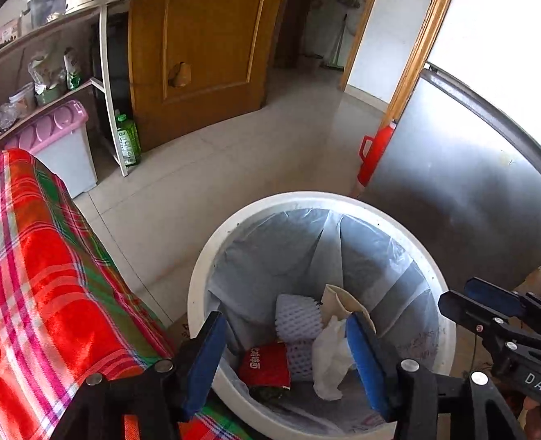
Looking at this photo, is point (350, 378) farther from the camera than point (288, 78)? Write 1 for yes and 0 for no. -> 0
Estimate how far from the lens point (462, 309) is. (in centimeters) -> ~11.8cm
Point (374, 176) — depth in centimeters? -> ~59.5cm
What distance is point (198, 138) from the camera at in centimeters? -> ~118.0cm
